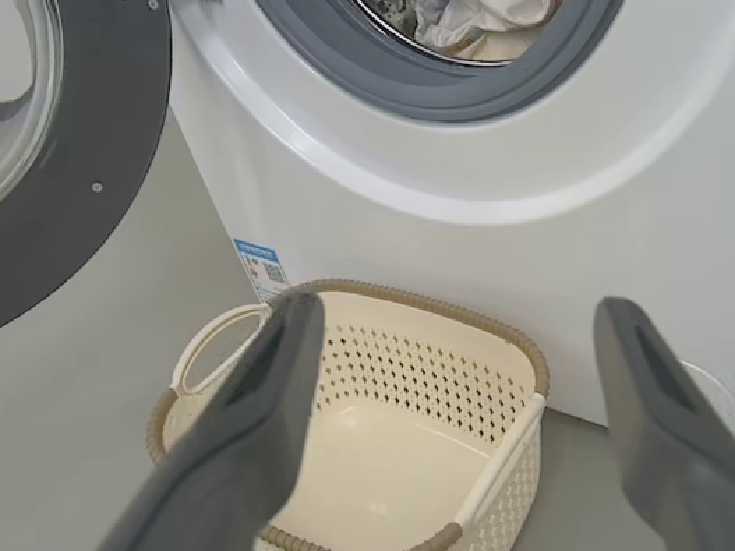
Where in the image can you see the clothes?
494,3
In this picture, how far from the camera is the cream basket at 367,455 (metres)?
0.634
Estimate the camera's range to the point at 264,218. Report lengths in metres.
0.668
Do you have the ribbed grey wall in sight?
Nope
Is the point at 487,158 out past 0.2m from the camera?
Yep
